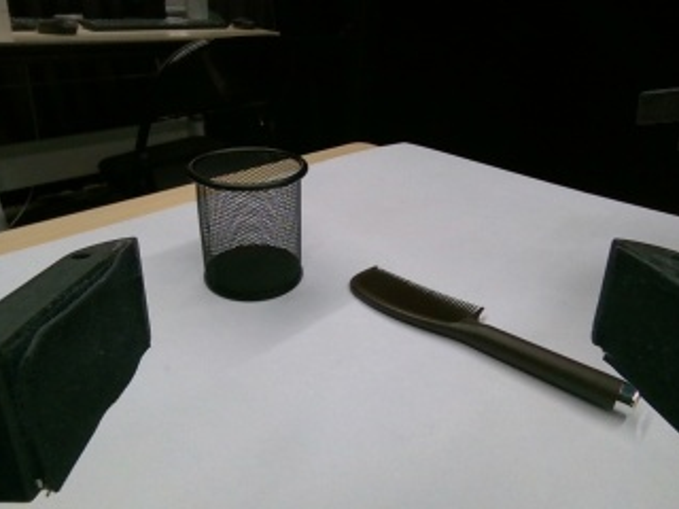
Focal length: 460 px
Find a comb and give the pixel.
(484, 338)
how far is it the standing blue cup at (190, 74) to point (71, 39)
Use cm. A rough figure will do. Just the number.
standing blue cup not visible
